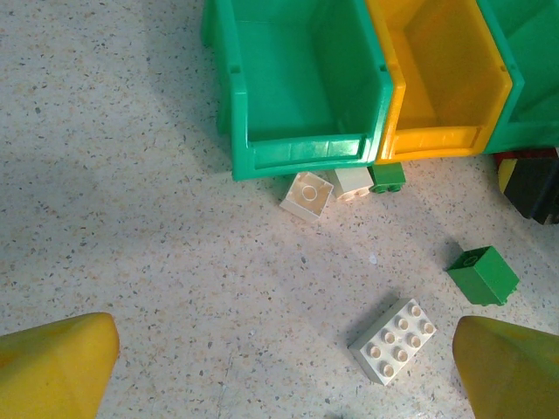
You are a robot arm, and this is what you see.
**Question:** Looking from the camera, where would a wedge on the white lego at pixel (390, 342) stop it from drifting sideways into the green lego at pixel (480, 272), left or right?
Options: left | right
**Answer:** right

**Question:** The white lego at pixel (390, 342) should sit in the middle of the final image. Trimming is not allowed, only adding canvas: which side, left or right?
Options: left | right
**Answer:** right

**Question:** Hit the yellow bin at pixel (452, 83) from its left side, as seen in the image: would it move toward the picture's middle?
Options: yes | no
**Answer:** no

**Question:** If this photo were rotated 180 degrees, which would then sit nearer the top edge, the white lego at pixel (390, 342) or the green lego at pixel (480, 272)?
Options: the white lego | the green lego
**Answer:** the white lego

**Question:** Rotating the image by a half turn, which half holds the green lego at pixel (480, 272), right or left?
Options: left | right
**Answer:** left

